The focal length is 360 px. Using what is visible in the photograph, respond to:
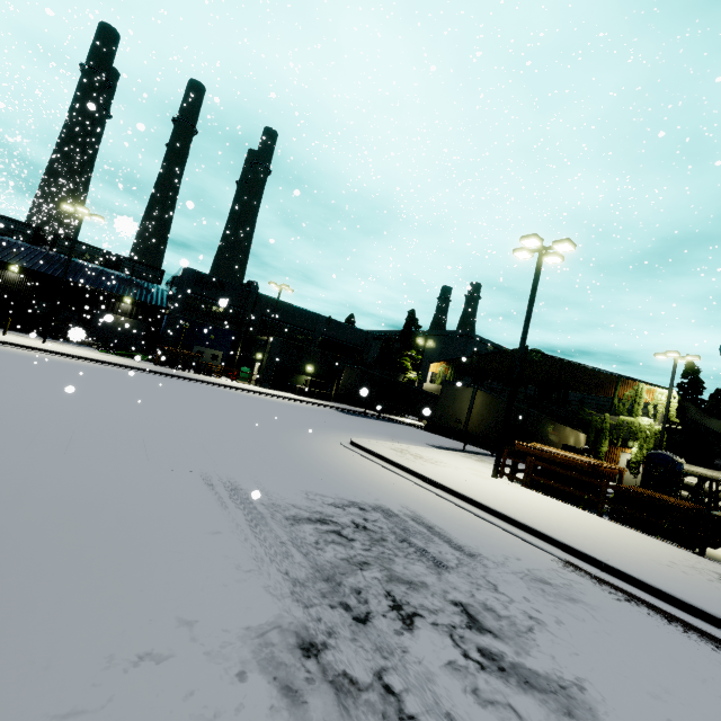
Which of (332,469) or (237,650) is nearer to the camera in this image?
(237,650)

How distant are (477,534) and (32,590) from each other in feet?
24.4

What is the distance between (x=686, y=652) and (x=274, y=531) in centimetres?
614

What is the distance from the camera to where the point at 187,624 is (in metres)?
3.36

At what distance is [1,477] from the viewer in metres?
5.31

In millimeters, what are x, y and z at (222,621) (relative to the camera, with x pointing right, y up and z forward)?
(-1338, -2529, 3496)

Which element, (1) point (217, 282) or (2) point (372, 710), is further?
(1) point (217, 282)

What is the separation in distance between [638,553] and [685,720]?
5.90 metres

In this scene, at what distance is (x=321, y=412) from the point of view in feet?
88.1

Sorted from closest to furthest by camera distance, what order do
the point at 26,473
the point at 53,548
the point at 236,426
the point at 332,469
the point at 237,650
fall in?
1. the point at 237,650
2. the point at 53,548
3. the point at 26,473
4. the point at 332,469
5. the point at 236,426

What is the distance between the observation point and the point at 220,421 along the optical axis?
13703mm

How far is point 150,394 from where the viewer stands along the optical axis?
1605 cm

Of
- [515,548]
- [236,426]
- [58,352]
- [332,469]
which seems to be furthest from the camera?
[58,352]

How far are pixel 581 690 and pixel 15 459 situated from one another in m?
8.60

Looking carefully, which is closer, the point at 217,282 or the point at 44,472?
the point at 44,472

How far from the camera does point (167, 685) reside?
2.71m

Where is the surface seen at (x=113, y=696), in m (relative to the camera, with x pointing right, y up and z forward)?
(-1.74, -2.37, 2.54)

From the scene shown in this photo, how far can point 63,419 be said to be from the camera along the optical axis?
902 centimetres

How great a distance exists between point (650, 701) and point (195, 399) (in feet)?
59.8

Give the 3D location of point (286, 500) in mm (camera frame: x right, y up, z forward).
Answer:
(-1469, -2792, 7176)

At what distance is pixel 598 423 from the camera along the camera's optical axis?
28.9 meters

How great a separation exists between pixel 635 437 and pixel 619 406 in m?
2.71

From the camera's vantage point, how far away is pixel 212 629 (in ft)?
11.1
